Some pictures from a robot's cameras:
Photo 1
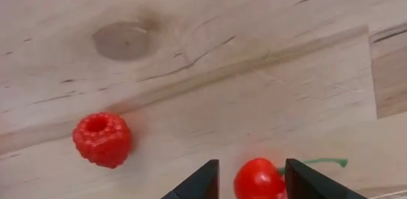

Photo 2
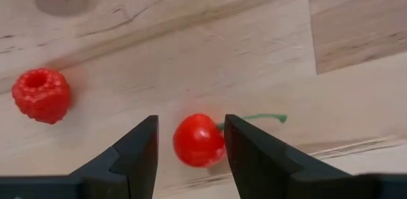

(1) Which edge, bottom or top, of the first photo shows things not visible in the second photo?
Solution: Top
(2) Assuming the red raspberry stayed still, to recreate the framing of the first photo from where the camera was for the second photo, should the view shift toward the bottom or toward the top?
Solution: Toward the top
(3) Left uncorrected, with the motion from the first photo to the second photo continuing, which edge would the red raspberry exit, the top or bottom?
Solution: Top
